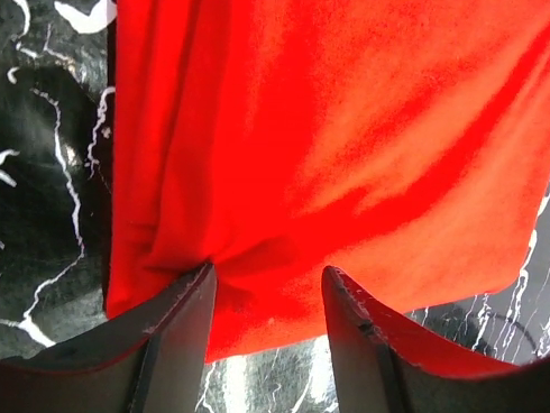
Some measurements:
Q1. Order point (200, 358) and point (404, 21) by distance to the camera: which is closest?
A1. point (200, 358)

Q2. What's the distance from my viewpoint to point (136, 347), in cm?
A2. 7.8

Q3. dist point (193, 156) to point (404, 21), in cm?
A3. 9.4

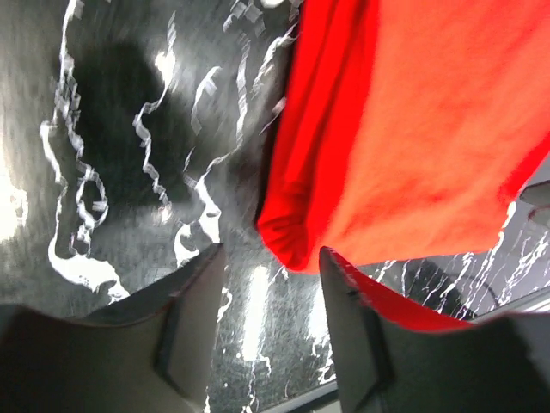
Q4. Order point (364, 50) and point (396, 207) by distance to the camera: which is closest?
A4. point (364, 50)

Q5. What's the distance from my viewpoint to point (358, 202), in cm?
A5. 17.6

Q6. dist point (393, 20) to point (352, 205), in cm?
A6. 8.4

